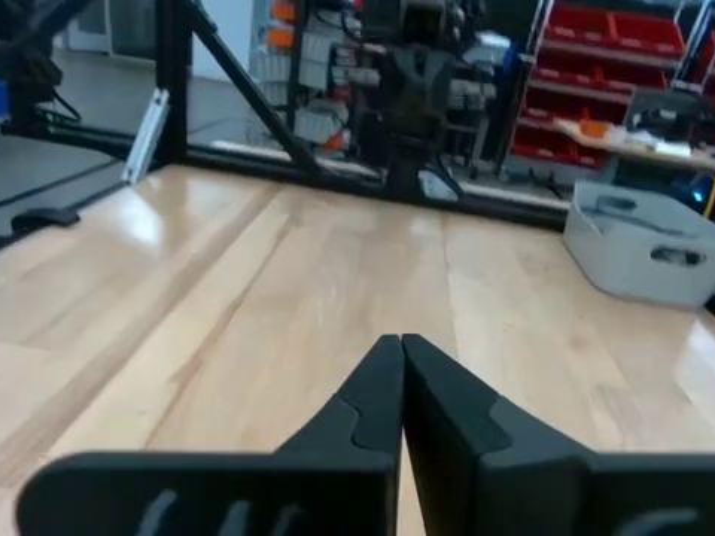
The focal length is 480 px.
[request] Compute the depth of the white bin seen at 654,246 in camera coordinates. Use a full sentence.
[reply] Seen from the camera, the white bin seen at 654,246 lies at a depth of 0.510 m.
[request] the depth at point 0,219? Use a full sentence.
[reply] Looking through the camera, point 0,219 is about 0.476 m away.
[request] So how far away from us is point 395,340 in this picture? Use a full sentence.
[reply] Point 395,340 sits 0.101 m from the camera.
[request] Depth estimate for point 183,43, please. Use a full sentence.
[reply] Point 183,43 lies at roughly 0.664 m from the camera.
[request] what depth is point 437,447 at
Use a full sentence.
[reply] Seen from the camera, point 437,447 lies at a depth of 0.074 m.
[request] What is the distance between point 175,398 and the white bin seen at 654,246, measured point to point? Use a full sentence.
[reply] Measured point to point, point 175,398 and the white bin seen at 654,246 are 0.488 m apart.
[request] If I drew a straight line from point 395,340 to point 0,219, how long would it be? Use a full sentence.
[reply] From point 395,340 to point 0,219 it is 0.528 m.
